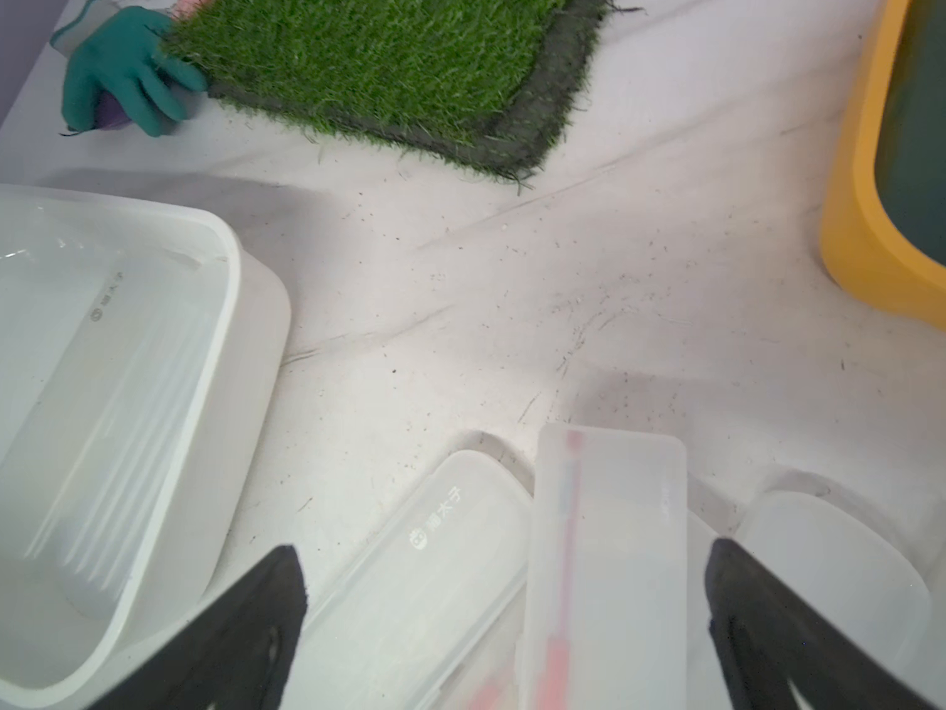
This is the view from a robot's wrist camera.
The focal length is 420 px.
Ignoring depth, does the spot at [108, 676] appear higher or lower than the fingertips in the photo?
lower

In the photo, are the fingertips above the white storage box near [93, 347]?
no

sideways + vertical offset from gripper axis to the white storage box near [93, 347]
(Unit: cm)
29.6 centimetres to the left; 6.3 centimetres down

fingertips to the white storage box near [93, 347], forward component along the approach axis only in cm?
20.1 centimetres

